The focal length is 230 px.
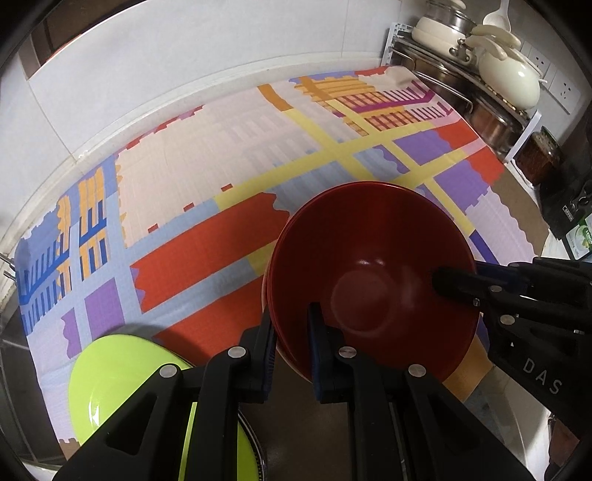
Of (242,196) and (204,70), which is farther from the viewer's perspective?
(204,70)

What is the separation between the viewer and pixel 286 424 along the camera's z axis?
143 mm

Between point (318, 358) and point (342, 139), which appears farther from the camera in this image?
point (342, 139)

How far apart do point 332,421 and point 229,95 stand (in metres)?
0.455

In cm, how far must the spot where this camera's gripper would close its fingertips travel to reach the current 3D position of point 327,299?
2.7

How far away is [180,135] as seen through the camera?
0.271 m

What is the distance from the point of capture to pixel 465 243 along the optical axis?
10.2 cm

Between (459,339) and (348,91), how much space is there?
43.0 centimetres

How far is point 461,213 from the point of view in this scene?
0.760ft

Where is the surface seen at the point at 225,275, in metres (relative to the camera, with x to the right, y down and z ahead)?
(-0.060, 0.022, 0.195)

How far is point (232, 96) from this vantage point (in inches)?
12.13

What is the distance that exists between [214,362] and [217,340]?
0.376 ft

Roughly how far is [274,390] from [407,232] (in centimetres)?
15.1

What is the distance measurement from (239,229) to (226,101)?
0.249 metres

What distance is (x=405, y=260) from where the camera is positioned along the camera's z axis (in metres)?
0.138

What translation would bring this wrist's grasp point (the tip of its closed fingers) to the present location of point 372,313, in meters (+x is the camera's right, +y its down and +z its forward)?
(0.053, 0.007, 0.013)

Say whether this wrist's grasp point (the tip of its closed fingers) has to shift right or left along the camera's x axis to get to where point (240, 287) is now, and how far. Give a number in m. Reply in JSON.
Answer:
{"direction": "left", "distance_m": 0.045}

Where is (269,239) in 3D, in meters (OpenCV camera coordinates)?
(-0.022, -0.011, 0.211)

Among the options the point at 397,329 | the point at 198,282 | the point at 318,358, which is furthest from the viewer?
the point at 198,282

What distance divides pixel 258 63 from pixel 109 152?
0.966ft

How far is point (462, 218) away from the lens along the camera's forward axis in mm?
228

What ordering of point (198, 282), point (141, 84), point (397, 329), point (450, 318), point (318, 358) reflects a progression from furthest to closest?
point (141, 84), point (198, 282), point (397, 329), point (450, 318), point (318, 358)

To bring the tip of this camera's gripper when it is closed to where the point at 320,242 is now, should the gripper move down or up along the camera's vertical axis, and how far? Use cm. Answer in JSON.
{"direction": "up", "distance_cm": 4.0}

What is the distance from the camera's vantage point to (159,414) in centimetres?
4.3

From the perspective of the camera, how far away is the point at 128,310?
0.579 ft

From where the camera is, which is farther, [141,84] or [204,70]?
[204,70]

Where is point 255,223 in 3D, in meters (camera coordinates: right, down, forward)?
(-0.037, -0.027, 0.218)
